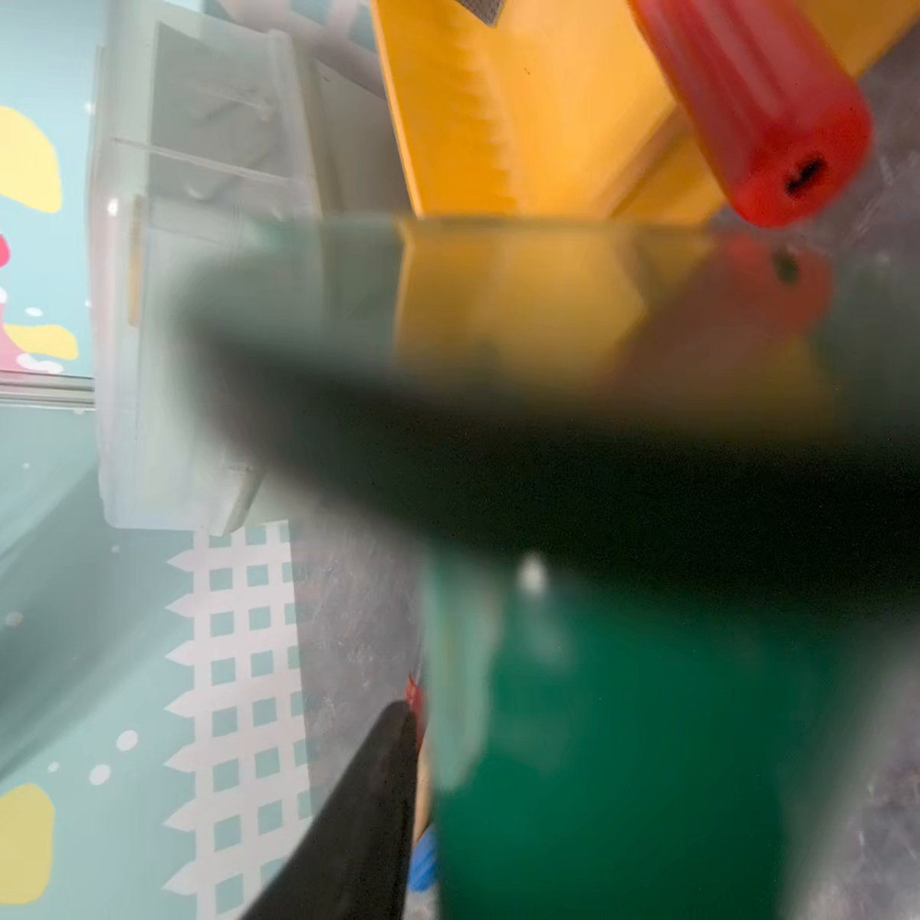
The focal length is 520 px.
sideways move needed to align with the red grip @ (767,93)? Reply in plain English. Close to 49mm right.
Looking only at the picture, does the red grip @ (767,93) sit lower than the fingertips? No.
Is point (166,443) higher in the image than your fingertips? Yes.
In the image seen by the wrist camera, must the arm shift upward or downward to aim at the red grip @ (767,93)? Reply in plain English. Up from the camera's view.
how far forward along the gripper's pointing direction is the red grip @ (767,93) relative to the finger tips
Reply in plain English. The red grip @ (767,93) is 53mm ahead.
